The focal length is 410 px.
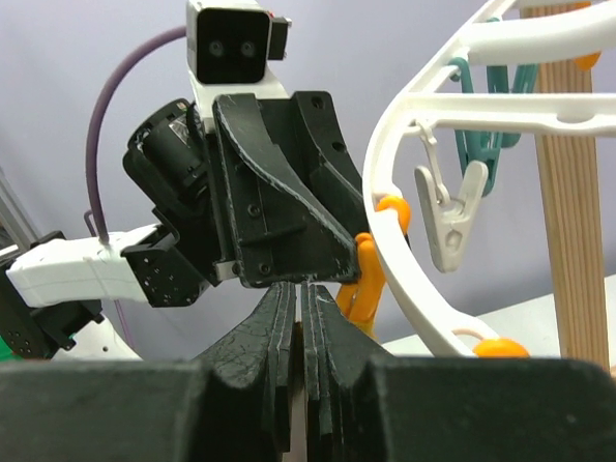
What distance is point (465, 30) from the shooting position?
20.8 cm

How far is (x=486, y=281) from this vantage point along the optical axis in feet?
2.475

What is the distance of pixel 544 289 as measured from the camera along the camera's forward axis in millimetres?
762

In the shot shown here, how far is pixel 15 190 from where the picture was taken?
0.671m

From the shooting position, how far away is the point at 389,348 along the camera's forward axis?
0.752 metres

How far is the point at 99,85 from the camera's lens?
0.611m

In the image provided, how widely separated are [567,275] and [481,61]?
12.51 inches

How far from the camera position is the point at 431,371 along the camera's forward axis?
1.34 inches

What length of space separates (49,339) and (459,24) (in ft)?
2.237

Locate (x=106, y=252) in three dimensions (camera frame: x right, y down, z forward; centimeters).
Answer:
(-18.1, 1.9, 36.0)

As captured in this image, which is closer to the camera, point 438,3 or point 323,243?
point 323,243

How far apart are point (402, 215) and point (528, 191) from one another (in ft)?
2.181

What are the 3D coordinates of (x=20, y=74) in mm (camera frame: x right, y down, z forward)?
(-434, -236, 604)

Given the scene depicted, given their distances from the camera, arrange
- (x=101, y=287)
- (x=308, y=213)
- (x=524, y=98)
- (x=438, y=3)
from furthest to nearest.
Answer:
1. (x=438, y=3)
2. (x=101, y=287)
3. (x=308, y=213)
4. (x=524, y=98)

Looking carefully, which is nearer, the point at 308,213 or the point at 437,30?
the point at 308,213

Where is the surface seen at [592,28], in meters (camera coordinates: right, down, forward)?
(0.123, -0.088, 0.178)

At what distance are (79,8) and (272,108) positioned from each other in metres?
0.531

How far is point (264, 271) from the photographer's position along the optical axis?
0.655 ft

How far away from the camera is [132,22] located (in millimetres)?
579

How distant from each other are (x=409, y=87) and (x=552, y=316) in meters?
0.661

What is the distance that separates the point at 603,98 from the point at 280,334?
12.9 centimetres

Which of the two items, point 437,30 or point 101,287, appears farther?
point 437,30

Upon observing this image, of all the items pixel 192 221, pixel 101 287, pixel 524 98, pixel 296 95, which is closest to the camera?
pixel 524 98
